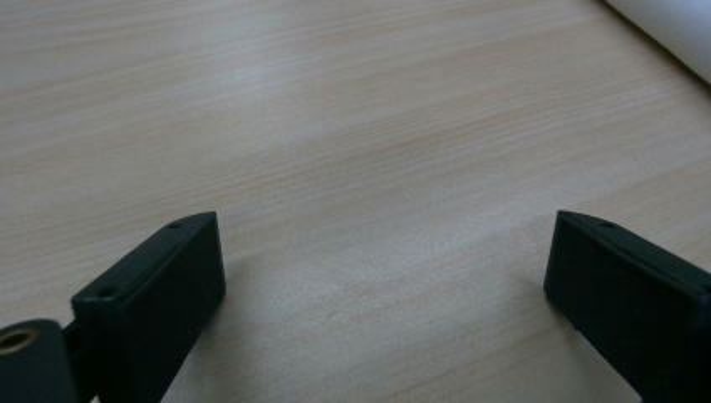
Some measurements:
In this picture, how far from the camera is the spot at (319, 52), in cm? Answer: It's roughly 15.5 centimeters from the lens.
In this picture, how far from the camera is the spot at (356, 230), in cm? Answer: I'd say 10.9 centimeters.
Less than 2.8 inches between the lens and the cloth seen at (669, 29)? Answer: no
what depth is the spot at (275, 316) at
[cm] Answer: Close to 9.6 centimeters.
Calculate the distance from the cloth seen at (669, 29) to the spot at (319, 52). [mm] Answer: Just about 148 millimeters.
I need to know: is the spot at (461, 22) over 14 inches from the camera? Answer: no
